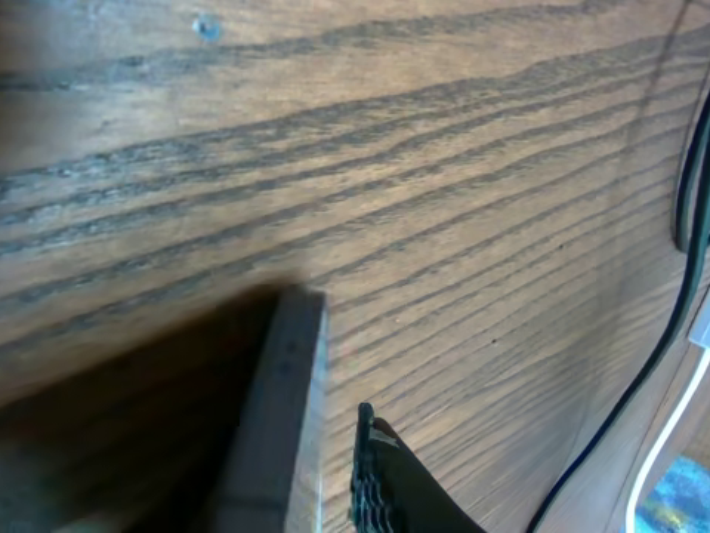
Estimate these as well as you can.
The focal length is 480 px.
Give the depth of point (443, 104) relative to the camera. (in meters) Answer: Around 0.099 meters.
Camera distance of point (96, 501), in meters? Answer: Around 0.077 meters.
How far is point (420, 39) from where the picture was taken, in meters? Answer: Around 0.088 meters.
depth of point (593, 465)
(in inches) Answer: Around 14.0 inches.
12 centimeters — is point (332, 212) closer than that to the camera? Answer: Yes.
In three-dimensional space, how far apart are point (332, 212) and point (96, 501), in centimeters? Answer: Around 6.4 centimeters.
